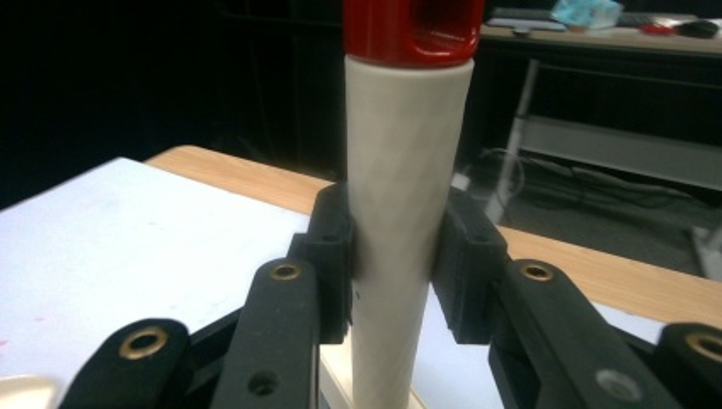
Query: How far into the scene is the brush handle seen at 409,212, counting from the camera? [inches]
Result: 3.2 in
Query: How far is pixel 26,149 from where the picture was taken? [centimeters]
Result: 90.9 cm
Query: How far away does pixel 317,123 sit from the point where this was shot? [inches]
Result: 57.7 in
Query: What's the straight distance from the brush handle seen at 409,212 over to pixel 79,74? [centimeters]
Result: 123.1 cm
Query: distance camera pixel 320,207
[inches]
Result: 3.7 in
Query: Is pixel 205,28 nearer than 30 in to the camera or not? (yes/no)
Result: no
